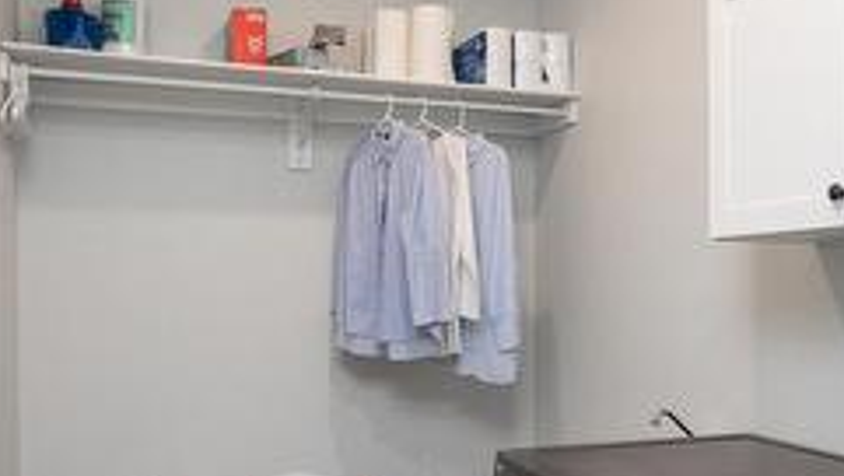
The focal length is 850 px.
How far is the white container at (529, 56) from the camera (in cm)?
298.8
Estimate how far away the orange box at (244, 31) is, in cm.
276.4
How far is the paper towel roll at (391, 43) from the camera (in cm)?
289.5
